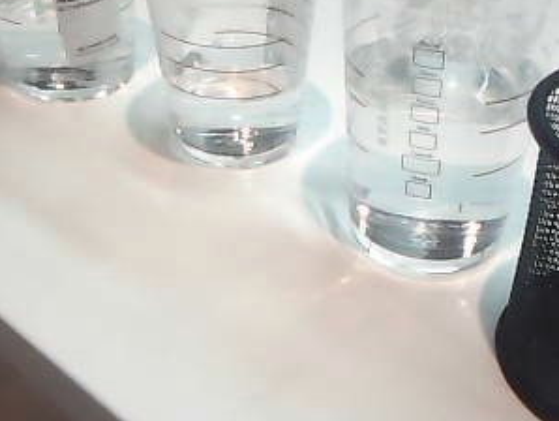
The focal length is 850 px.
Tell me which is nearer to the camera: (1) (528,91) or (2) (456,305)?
(1) (528,91)

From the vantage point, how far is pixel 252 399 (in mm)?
293

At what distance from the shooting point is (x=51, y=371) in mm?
305

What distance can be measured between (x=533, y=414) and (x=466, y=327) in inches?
1.69

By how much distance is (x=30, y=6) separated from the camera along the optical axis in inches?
16.00

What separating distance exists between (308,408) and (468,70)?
0.408 feet

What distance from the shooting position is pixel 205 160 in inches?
15.58

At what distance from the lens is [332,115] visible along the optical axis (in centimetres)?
44.0

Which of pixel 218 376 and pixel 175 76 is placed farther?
pixel 175 76

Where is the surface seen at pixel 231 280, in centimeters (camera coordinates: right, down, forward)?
(-1.9, 2.8, 33.9)

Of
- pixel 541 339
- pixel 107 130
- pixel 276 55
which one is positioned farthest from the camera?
pixel 107 130

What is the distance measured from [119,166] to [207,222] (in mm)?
61

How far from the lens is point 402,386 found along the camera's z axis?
0.974 ft

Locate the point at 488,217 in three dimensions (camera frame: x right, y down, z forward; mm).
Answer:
(81, 3, 328)

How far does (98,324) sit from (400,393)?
113mm

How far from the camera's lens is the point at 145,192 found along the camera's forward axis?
38.6 cm

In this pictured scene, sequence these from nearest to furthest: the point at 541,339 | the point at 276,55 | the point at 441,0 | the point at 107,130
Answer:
the point at 441,0, the point at 541,339, the point at 276,55, the point at 107,130

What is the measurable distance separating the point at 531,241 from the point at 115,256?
16.6cm

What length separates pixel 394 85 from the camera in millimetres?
289

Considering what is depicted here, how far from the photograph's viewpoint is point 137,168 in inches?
15.78

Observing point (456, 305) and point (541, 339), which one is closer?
point (541, 339)

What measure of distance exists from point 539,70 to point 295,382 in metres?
0.137

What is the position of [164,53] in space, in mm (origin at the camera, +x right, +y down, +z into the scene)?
(-49, -67, 367)
